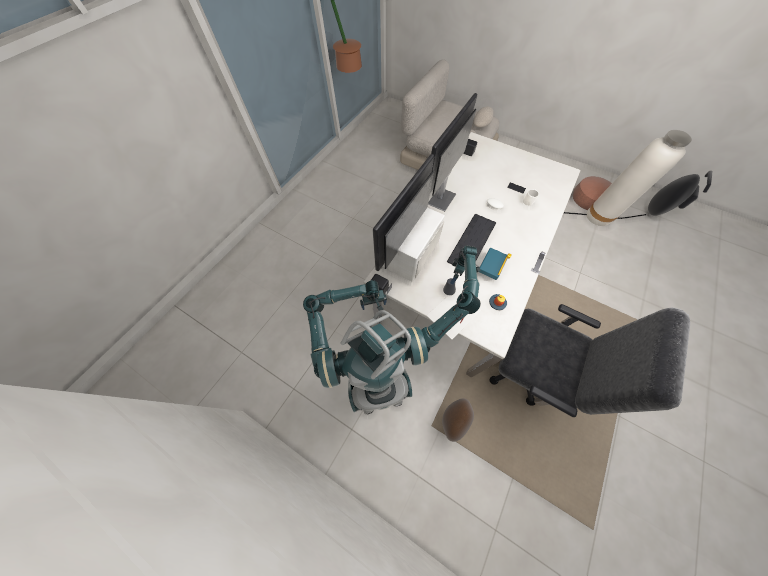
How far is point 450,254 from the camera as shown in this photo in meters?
2.017

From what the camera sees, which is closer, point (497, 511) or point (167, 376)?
point (497, 511)

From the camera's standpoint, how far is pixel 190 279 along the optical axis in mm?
2742

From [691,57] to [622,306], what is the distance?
2.279m

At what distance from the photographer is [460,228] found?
212.3 cm

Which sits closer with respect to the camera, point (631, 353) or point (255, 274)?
point (631, 353)

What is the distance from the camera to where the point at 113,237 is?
210.6 centimetres

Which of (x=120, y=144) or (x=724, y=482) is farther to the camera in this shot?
(x=724, y=482)

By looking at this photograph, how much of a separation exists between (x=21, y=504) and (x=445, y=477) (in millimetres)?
2145

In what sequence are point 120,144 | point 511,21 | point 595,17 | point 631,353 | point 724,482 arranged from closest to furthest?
point 631,353
point 120,144
point 724,482
point 595,17
point 511,21

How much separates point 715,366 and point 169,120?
4902mm

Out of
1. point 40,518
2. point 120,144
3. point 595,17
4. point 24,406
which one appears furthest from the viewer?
point 595,17

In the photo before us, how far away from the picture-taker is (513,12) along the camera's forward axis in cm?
282.3

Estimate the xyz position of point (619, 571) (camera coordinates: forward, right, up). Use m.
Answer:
(1.819, 1.551, -1.867)

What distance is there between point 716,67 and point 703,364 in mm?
2609

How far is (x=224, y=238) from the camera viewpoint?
3000mm

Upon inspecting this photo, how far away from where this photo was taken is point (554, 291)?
8.939ft

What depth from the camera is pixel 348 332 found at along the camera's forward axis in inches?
41.30

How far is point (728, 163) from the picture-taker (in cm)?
285.9

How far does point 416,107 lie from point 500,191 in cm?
144.6

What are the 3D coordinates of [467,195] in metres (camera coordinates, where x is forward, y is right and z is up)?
(2.276, 0.688, 0.762)

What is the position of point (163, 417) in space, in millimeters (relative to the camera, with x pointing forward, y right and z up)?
(1308, -1044, -613)

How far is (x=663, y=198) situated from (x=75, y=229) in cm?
518.6
